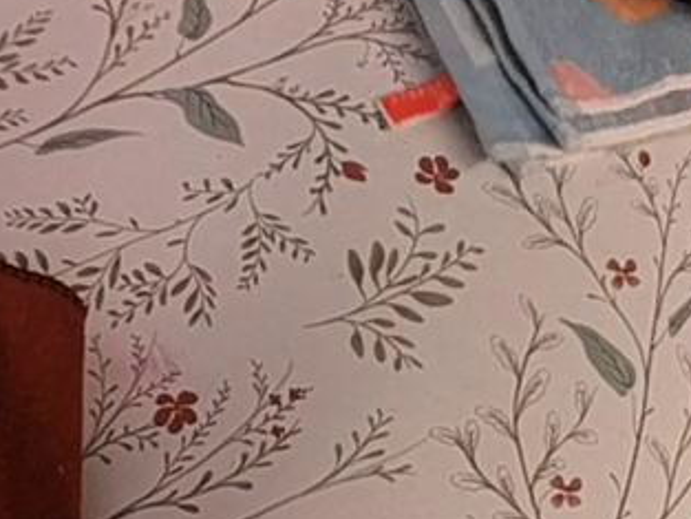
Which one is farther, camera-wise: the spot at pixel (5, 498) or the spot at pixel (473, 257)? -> the spot at pixel (473, 257)
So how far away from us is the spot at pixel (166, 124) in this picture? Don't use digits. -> two hundred seventy-nine millimetres
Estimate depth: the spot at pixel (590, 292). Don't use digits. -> two hundred sixty-three millimetres
